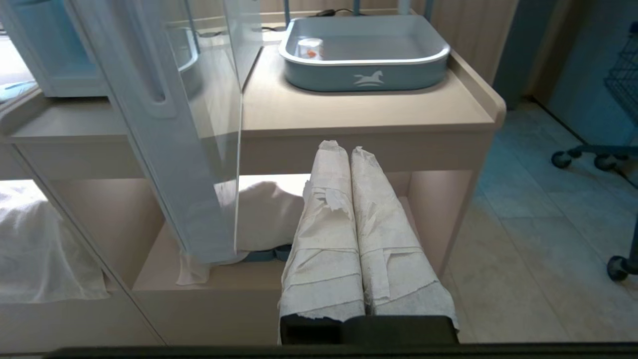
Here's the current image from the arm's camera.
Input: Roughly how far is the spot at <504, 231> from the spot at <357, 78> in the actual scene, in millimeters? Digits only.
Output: 1244
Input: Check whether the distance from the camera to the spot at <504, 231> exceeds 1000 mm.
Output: yes
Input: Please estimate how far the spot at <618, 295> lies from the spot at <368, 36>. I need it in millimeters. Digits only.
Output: 1388
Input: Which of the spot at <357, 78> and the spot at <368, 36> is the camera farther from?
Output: spot at <368, 36>
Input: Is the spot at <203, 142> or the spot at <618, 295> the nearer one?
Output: spot at <203, 142>
